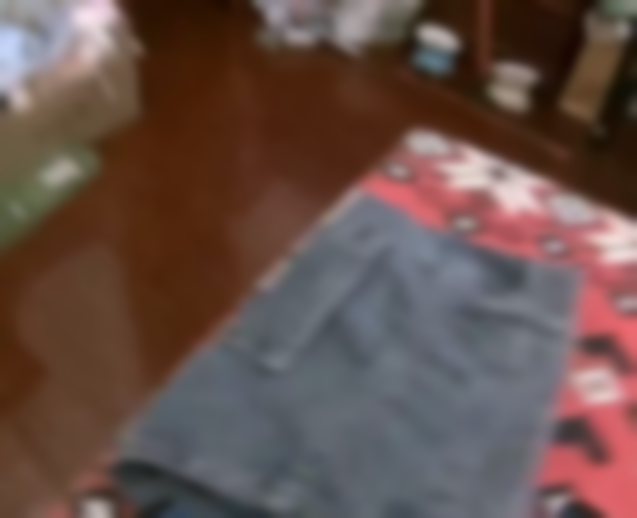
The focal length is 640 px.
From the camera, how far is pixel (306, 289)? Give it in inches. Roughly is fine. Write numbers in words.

Fourteen inches

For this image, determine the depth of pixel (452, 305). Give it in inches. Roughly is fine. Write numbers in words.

Fourteen inches

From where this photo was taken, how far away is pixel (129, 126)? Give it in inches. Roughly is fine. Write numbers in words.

Fifty-seven inches

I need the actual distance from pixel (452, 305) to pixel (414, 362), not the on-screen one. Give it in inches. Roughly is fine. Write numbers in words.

Two inches

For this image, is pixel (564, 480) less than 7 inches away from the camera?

No

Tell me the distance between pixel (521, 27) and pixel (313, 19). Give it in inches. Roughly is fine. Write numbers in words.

Twenty-five inches

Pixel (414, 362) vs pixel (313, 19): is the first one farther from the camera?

No

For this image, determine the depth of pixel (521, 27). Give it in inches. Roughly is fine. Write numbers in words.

Sixty-two inches

